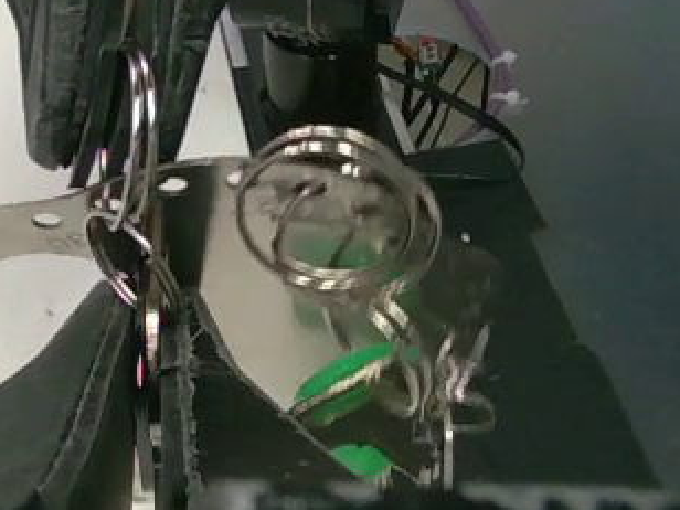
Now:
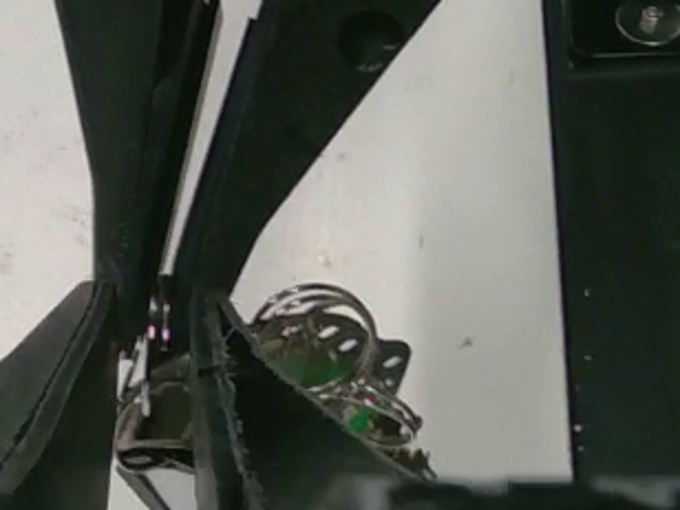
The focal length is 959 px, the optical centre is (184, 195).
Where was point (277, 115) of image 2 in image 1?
moved
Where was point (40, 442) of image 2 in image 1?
on the gripper
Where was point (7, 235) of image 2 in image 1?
out of view
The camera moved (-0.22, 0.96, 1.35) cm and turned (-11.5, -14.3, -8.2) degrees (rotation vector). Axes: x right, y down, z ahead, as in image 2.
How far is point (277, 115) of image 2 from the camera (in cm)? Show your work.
Same point in image 1: it moved, so can't triangulate
Depth ≈ 13.0 cm
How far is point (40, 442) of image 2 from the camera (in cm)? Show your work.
Same point in image 1: it moves with the camera, so can't triangulate
Depth ≈ 8.4 cm
